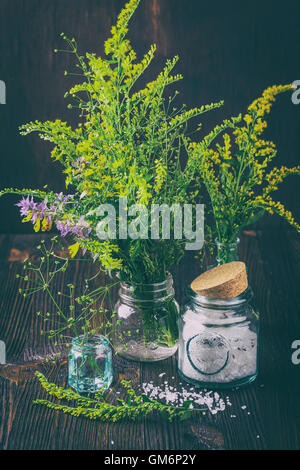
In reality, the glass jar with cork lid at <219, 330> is 85mm wide.
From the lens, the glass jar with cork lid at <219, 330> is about 1071mm away.
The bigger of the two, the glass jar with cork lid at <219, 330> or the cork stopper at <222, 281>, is the glass jar with cork lid.
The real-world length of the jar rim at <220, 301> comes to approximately 67mm.
